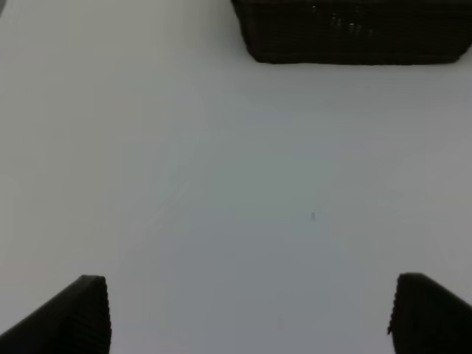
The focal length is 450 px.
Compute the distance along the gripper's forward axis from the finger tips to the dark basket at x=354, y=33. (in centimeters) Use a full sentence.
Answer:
The approach-axis offset between the TCP and the dark basket at x=354, y=33 is 36.7 centimeters.
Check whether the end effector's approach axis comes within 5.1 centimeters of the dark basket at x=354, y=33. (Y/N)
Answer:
N
